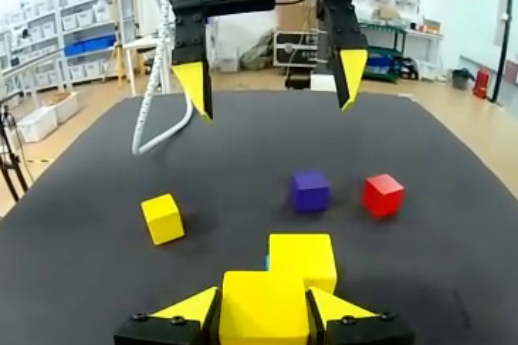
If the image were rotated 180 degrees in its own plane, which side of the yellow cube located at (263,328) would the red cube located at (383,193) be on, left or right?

Left

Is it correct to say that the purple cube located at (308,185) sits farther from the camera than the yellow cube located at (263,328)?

Yes

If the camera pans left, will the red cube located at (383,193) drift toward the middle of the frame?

No

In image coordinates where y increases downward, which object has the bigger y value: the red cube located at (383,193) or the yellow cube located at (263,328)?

The yellow cube

